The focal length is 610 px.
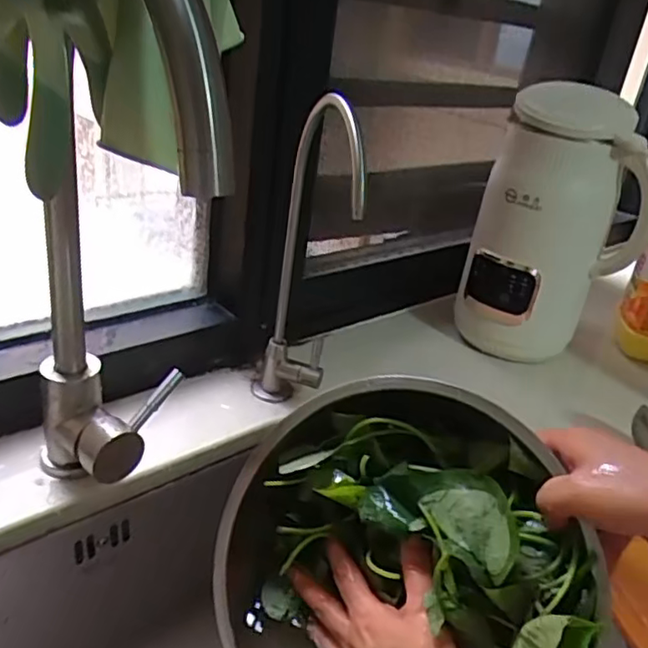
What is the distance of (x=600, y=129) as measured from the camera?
2.176ft

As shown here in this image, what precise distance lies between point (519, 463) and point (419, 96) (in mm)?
539

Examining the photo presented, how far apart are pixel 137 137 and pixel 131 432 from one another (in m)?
0.241

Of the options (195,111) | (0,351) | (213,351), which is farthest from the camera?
(213,351)

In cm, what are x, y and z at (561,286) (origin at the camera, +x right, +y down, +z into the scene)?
(30.6, -4.8, 78.8)

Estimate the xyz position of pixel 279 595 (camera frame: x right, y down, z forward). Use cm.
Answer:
(-3.3, 19.8, 44.6)

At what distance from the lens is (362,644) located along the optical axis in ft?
1.247

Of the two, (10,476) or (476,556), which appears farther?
(10,476)

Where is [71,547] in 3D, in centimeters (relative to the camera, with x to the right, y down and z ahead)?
(-20.2, 17.9, 48.9)

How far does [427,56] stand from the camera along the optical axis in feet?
3.101

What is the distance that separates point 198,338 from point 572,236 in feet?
1.484

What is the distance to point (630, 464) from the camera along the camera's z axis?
332 millimetres

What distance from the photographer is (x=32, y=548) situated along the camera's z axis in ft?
1.524

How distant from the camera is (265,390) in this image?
0.638 meters

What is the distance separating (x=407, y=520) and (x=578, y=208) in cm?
46.3

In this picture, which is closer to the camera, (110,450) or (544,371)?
(110,450)

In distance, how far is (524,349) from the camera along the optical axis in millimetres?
771

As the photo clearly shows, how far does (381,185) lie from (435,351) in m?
0.241

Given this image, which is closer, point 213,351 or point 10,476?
point 10,476

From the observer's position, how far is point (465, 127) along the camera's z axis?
0.848 metres

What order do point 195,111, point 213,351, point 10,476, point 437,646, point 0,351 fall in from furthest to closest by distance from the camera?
point 213,351 → point 0,351 → point 10,476 → point 437,646 → point 195,111

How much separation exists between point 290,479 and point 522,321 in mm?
428

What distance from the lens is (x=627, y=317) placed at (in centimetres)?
83.7
